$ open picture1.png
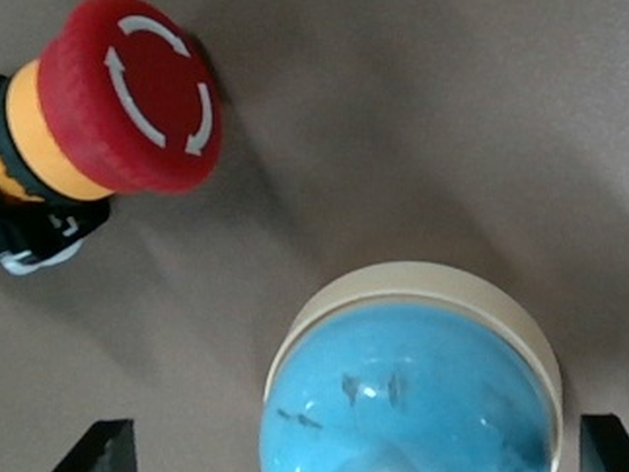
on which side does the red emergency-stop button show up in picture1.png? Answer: Left
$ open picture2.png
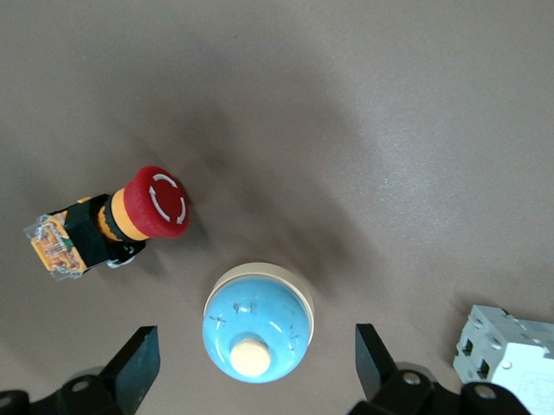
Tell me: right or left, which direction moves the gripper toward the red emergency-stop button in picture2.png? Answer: Left
